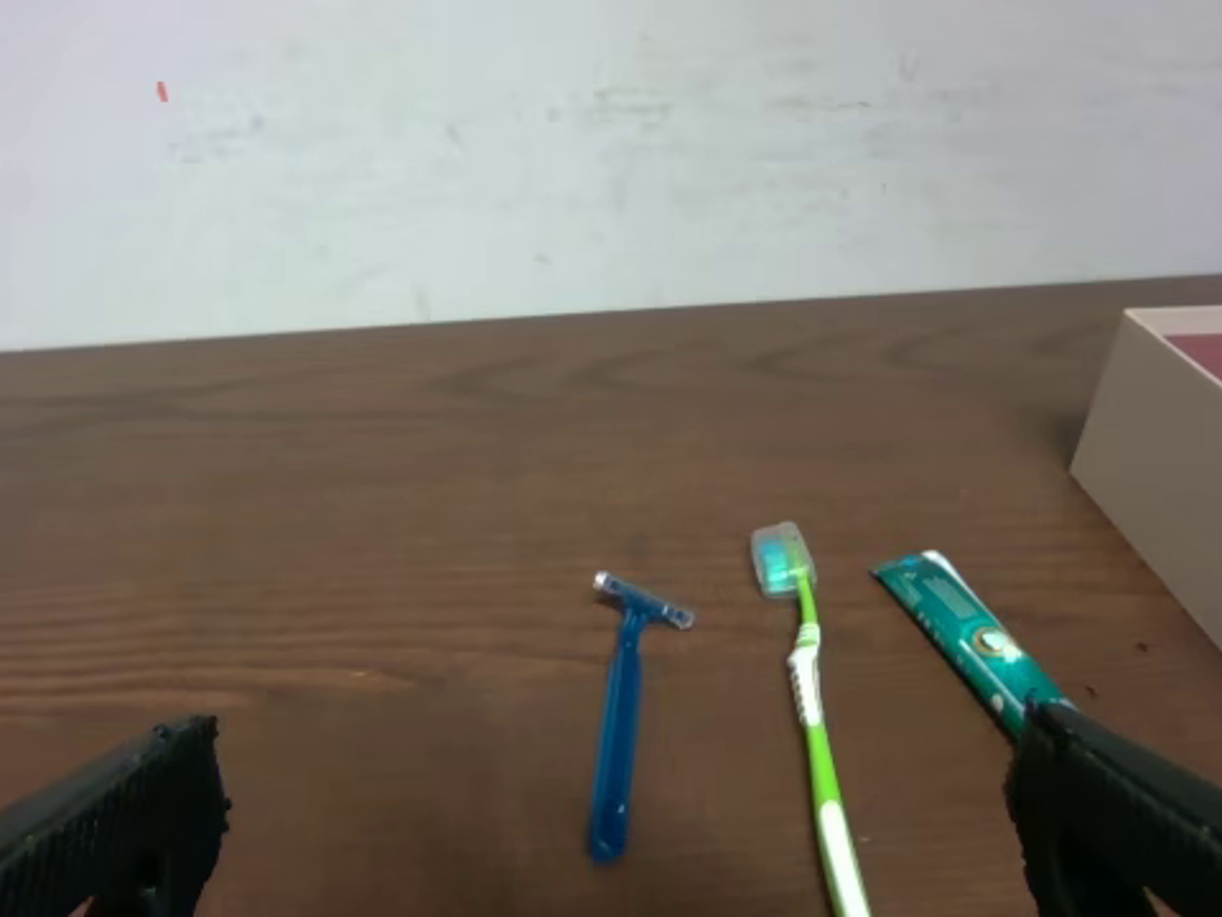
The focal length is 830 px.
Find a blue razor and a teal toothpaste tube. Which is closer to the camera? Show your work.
Blue razor: pixel (647, 610), depth ≈ 34.9 cm
Teal toothpaste tube: pixel (1004, 676), depth ≈ 29.6 cm
Compare the depths: 29.6 < 34.9
Closer to the camera: teal toothpaste tube
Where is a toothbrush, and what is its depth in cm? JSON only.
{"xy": [782, 561], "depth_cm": 35.8}
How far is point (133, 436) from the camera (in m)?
0.488
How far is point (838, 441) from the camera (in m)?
0.463
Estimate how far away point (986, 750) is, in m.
0.291
